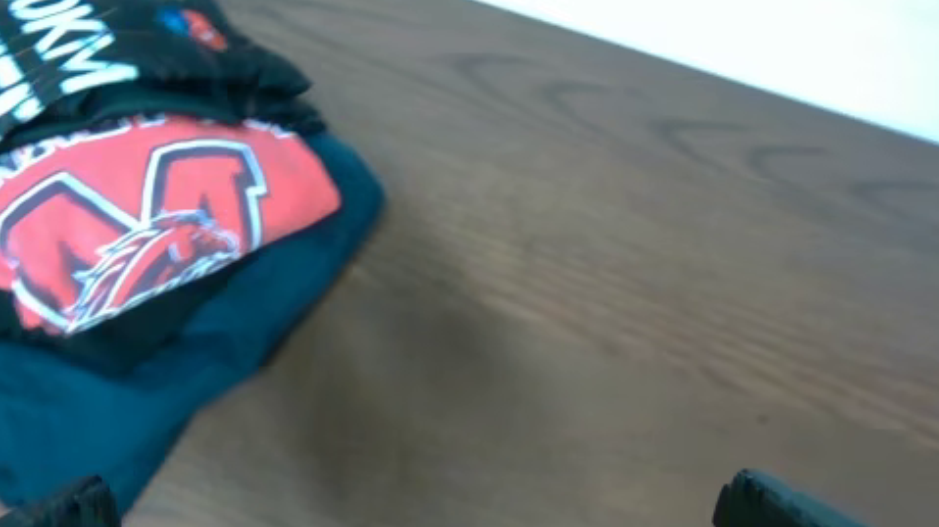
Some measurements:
claw tip to the navy cloth located at (26, 424) distance:
28.0 cm
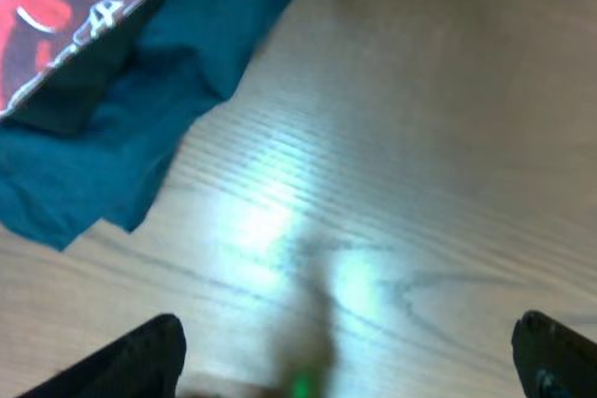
claw tip to the navy cloth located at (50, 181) distance:
17.1 cm
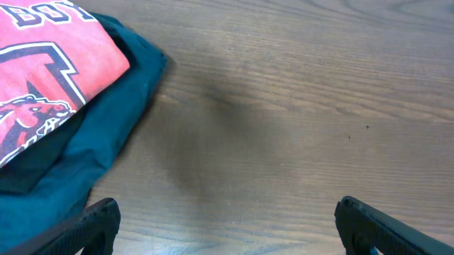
claw tip to the navy cloth located at (33, 210) distance:
21.3 cm
